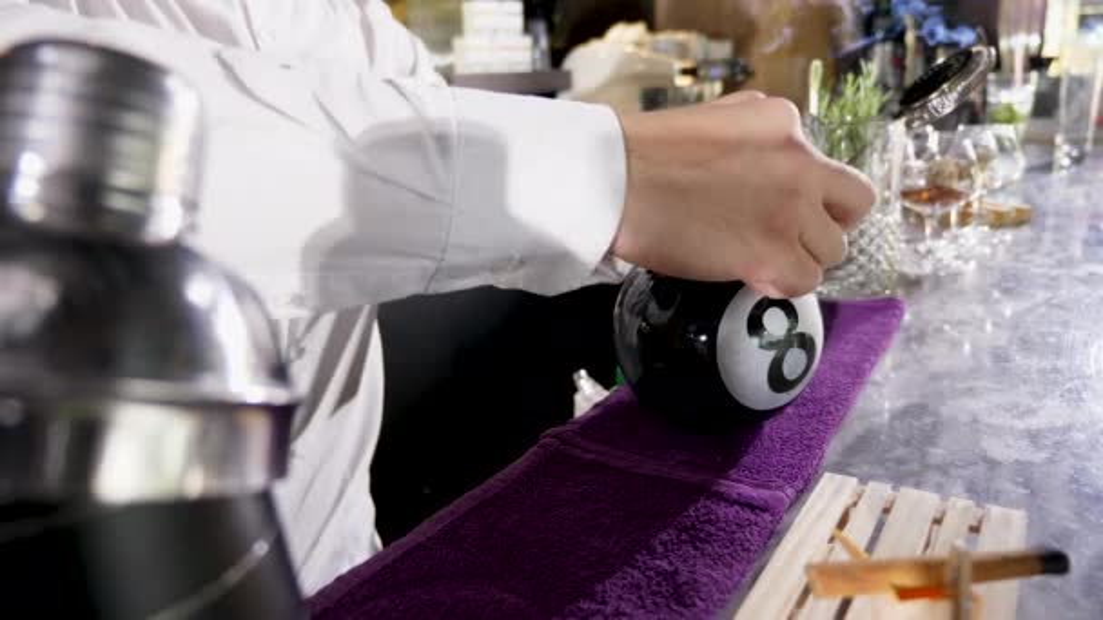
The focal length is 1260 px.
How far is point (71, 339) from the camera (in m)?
0.345
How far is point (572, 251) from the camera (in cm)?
54.9
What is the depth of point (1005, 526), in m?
0.541
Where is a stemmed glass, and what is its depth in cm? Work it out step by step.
Position in the image: (938, 198)
Edges: (935, 272), (940, 131)
Span in the image = √((940 - 935)² + (272 - 131)²) = 141 px
Actual span ≈ 12.0 cm
Depth = focal length × actual span / span in the image = 1260 × 12.0 / 141 = 107.2 cm
